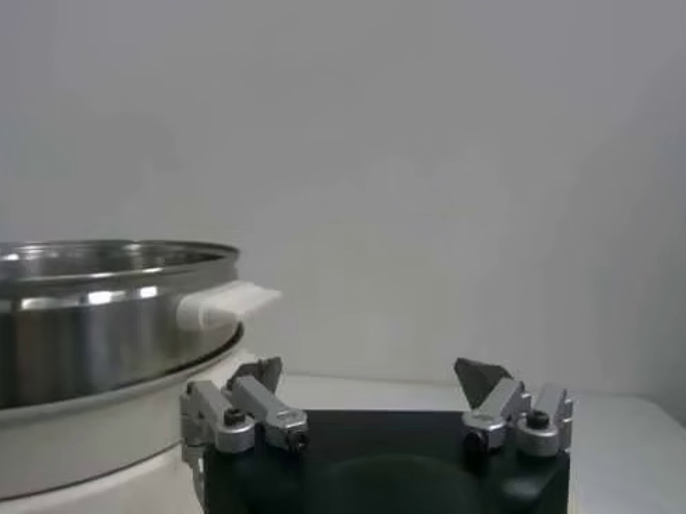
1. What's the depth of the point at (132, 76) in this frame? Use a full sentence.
The distance between the camera and the point at (132, 76) comes out to 67.2 centimeters.
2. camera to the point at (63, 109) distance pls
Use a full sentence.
From the lens, the point at (63, 109) is about 69.4 centimeters away.
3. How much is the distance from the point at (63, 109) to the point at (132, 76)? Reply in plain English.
Straight-line distance, the point at (63, 109) to the point at (132, 76): 12.2 centimeters.
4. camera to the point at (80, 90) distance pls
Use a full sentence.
The range from the camera to the point at (80, 90) is 68.5 centimeters.
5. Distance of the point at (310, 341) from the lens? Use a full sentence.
The point at (310, 341) sits 68.5 centimeters from the camera.
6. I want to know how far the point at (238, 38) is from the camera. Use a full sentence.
The estimated depth of the point at (238, 38) from the camera is 64.5 centimeters.
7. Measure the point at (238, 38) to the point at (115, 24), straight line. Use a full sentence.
The distance of the point at (238, 38) from the point at (115, 24) is about 18.4 centimeters.
